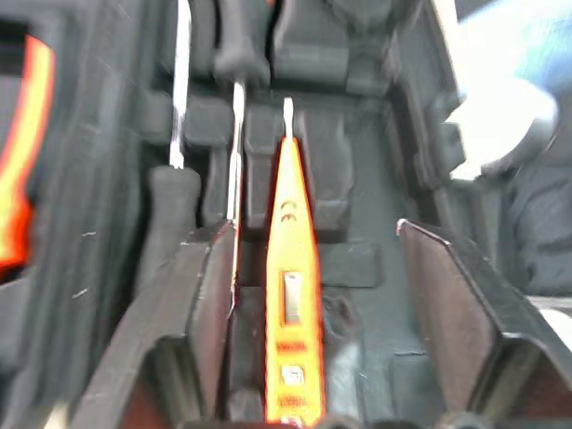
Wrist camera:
**How far away from the viewer does the surface at (212, 118) sit, in cm? Reply in plain English.**
The z-distance from the camera to the surface at (212, 118) is 14.1 cm.

**Work out which of the surface at (27, 151) and the surface at (229, 16) is closer to the camera. Reply in plain English.**
Between the surface at (27, 151) and the surface at (229, 16), the one more in the foreground is the surface at (27, 151).

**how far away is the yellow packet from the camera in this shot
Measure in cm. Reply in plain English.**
I can't tell, because I don't see any yellow packet.

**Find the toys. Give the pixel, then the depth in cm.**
I can't tell, because I don't see any toys.

